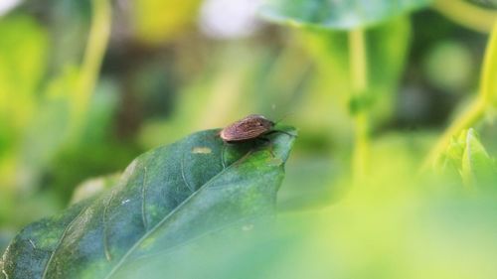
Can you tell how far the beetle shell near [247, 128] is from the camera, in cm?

18.8 centimetres

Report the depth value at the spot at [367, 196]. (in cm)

14.0 centimetres

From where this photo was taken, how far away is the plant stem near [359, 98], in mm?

245 millimetres

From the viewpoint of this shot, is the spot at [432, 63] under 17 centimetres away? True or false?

false

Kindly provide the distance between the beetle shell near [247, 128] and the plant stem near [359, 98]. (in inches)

2.4 inches

